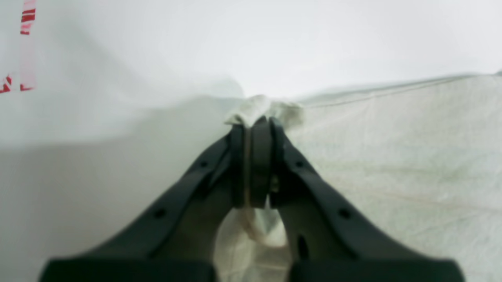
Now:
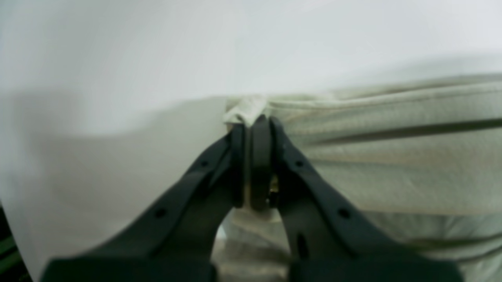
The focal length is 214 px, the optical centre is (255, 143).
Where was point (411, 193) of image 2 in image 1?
out of view
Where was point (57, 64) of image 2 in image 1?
out of view
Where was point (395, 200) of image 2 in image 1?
out of view
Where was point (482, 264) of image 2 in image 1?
out of view
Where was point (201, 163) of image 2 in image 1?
on the gripper
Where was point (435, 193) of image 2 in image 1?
out of view
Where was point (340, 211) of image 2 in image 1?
on the gripper
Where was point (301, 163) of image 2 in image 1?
on the gripper
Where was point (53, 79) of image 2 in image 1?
out of view
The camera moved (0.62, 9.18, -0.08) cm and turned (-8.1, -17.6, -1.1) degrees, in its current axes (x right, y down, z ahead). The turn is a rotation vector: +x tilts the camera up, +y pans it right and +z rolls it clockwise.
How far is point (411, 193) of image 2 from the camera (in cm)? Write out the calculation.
Same point in image 1: out of view, so can't triangulate
Estimated depth ≈ 12.0 cm
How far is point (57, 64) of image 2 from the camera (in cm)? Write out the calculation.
Same point in image 1: out of view, so can't triangulate
Estimated depth ≈ 17.3 cm
